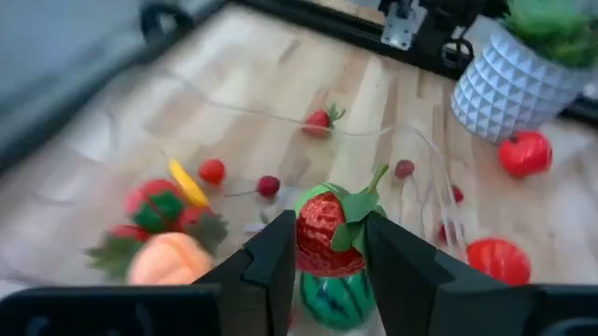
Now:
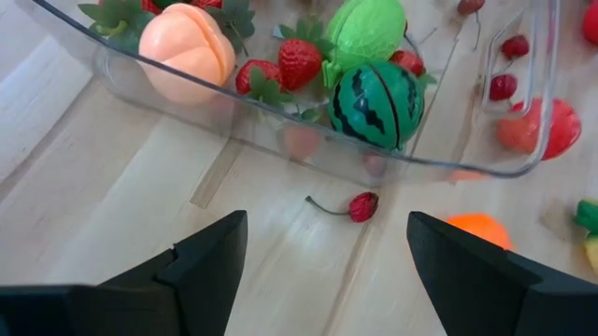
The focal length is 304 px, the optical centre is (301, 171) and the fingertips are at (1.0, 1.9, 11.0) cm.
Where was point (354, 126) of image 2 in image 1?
[320, 313]
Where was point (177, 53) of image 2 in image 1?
[163, 277]
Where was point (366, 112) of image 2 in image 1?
[327, 300]
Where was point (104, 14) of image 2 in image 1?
[108, 252]
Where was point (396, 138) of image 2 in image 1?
[359, 318]
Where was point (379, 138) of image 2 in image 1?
[344, 321]
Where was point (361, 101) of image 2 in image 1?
[321, 292]
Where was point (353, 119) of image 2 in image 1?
[318, 306]
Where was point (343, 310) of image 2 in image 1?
out of view
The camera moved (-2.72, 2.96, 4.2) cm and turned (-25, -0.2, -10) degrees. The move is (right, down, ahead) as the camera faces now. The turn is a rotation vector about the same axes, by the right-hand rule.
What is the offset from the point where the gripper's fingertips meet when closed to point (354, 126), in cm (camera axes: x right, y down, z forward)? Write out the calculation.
Match in image 1: (320, 313)
Lens distortion: small
Corrected for the turn = (320, 313) rotated by (25, 0.2, 10) degrees = (308, 173)
Shift in y = 173 − 126 = 47 px
Pixels from centre = 173 − 171 = 2 px
Depth = (focal length × move down − pixels from centre × move ahead) / shift = (304 × 2.96 − 2 × 4.2) / 47 = (899.84 − 8.4) / 47 = 891.44 / 47 = 19.0 cm
Right of the camera = (x − centre x) × depth / focal length = (354 − 301) × 19.0 / 304 = 3.3 cm
Down from the camera = (y − centre y) × depth / focal length = (126 − 171) × 19.0 / 304 = -2.8 cm
Offset = (right, down, depth) − fingertips = (3.3, -2.8, 19.0) − (1.0, 1.9, 11.0) = (2.3, -4.7, 8.0) cm
Is that point where the fingertips would close? no
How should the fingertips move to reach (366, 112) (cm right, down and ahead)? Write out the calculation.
Match in image 1: (327, 300)
Lens distortion: small
Corrected for the turn = (327, 300) rotated by (25, 0.2, 10) degrees = (316, 163)
Shift in y = 163 − 112 = 51 px
Pixels from centre = 163 − 171 = -8 px
Depth = (focal length × move down − pixels from centre × move ahead) / shift = (304 × 2.96 − (-8) × 4.2) / 51 = (899.84 − (-33.6)) / 51 = 933.44 / 51 = 18.3 cm
Right of the camera = (x − centre x) × depth / focal length = (366 − 301) × 18.3 / 304 = 3.9 cm
Down from the camera = (y − centre y) × depth / focal length = (112 − 171) × 18.3 / 304 = -3.6 cm
Offset = (right, down, depth) − fingertips = (3.9, -3.6, 18.3) − (1.0, 1.9, 11.0) = (2.9, -5.5, 7.3) cm
Is that point where the fingertips would close? no
